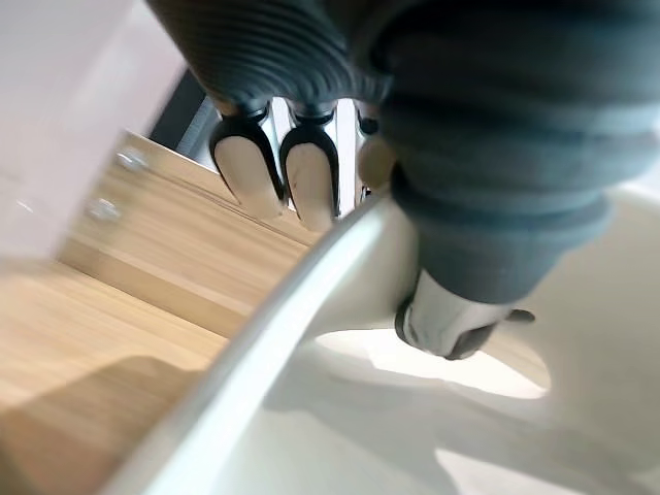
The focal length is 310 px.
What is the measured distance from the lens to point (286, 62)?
0.066 meters

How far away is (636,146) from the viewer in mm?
44

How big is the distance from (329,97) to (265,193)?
4.2 cm

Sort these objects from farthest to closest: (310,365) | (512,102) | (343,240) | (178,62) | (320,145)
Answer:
(178,62) → (310,365) → (320,145) → (343,240) → (512,102)

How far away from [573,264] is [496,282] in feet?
0.277

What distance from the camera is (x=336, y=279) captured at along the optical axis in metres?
0.066

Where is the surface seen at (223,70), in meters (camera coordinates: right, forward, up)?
(-0.026, 0.070, 0.042)

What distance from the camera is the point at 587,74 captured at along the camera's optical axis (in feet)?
0.123

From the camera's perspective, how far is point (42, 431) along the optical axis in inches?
2.49

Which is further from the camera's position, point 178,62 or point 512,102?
point 178,62

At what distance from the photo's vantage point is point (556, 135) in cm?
4.4

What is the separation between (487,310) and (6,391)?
107 mm

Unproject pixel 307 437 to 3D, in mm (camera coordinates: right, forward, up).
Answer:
(-9, 88, -51)

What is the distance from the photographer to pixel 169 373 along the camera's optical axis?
0.329 ft

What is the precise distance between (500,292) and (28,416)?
10.2cm

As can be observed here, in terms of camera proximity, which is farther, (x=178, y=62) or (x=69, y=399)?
(x=178, y=62)

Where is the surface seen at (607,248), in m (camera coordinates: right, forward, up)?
(0.095, 0.111, 0.003)

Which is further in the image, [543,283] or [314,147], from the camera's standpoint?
[543,283]

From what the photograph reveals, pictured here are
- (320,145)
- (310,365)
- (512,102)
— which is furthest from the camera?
(310,365)

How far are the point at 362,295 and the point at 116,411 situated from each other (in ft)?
0.223

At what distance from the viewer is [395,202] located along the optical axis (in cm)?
6.7

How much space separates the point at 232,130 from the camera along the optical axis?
8.8cm

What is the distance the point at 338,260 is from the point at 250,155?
0.050 meters
